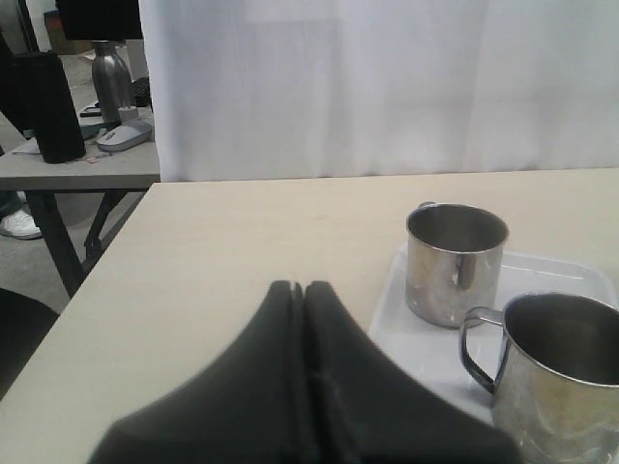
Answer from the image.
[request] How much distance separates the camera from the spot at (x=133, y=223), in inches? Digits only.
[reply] 24.4
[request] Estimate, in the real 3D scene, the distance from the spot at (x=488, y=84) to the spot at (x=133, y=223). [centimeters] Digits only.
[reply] 49.9
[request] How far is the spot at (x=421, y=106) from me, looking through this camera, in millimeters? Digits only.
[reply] 650
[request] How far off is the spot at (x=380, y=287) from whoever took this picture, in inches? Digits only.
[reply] 18.8
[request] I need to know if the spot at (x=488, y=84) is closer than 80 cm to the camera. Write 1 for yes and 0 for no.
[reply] 1
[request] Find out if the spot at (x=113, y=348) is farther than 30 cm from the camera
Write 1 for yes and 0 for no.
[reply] 1
